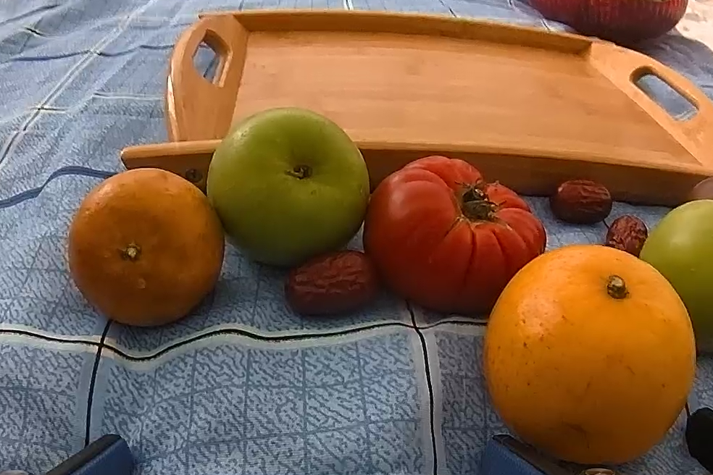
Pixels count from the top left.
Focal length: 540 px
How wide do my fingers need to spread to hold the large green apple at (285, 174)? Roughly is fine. The breadth of the large green apple at (285, 174) is about 54 millimeters.
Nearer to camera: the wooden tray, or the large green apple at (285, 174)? Of the wooden tray and the large green apple at (285, 174), the one in front from the camera's view is the large green apple.
